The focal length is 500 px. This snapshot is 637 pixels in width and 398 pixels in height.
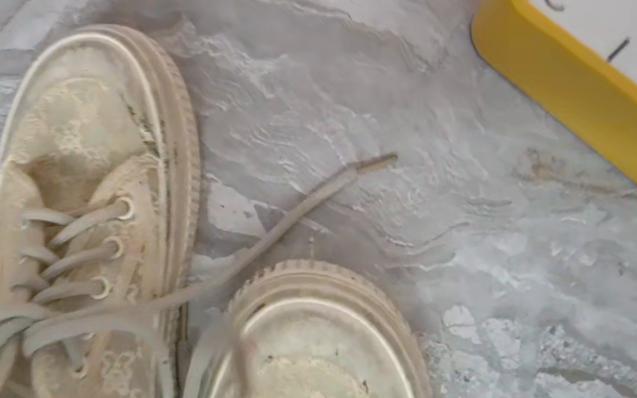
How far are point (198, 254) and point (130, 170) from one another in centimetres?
6.2

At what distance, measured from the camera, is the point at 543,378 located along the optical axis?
24.0 centimetres

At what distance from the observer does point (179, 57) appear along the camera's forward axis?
0.857 ft

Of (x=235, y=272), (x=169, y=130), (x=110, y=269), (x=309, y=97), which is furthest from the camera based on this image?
(x=309, y=97)

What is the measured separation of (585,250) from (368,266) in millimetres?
87

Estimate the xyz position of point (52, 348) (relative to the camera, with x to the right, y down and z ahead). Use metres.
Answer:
(-0.096, 0.051, 0.164)

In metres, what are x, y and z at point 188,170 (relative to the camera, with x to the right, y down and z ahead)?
(-0.062, -0.013, 0.228)

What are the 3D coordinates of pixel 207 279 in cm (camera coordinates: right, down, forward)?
(-5.2, 3.4, 22.3)

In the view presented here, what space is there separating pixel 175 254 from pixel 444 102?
0.141 meters

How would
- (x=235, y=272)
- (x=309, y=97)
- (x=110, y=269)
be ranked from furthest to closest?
(x=309, y=97) → (x=235, y=272) → (x=110, y=269)

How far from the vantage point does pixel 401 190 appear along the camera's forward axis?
0.823 ft

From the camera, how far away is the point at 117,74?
207 millimetres

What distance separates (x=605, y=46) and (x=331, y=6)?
113 millimetres

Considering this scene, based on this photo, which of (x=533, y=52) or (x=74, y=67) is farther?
(x=533, y=52)

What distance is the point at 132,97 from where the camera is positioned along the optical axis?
0.207 metres

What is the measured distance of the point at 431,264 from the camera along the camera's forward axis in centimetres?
24.6

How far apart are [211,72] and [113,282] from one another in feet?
0.395

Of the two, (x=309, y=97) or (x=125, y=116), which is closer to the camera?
(x=125, y=116)

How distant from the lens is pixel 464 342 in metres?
0.242

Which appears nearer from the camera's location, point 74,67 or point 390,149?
point 74,67

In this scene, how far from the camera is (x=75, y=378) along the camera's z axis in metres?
0.167

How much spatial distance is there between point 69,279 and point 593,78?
21.2cm

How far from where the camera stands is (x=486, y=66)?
0.258 m
